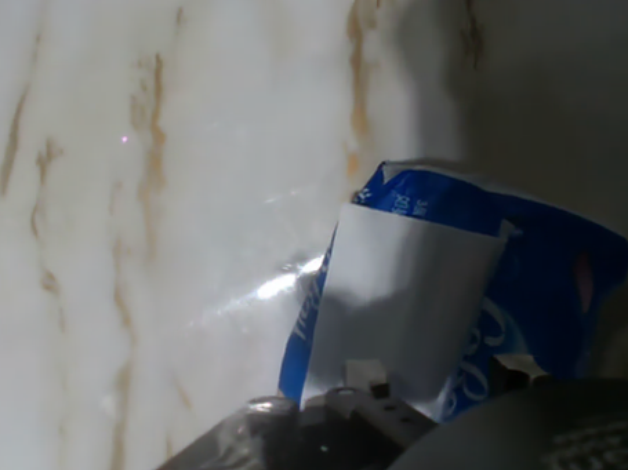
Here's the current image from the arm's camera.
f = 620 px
The surface at [508, 7] and the blue packet near [487, 306]: distance? Report lengths in centimeters. Return JSON.
Answer:
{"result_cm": 12.7}
Which is the closer of the two, the surface at [311, 44] or the blue packet near [487, 306]? Return JSON.
Answer:
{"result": "blue packet near [487, 306]"}
From the camera's point of view, is the surface at [195, 189] more than 70 centimeters away? Return JSON.
Answer:
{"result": false}
camera to the surface at [493, 75] distance pls
Report lengths in centimeters. Return JSON.
Answer:
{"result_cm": 26.0}
How far back from the lens is the surface at [163, 266]? Report lengths in centimeters. Return JSON.
Answer:
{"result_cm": 27.3}
Tell me the distance from the viewpoint to the surface at [130, 4]. Report lengths in centimeters. Return JSON.
Answer:
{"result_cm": 27.0}
Are the camera and the surface at [508, 7] separated by more than 60 centimeters? Return JSON.
Answer:
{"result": false}
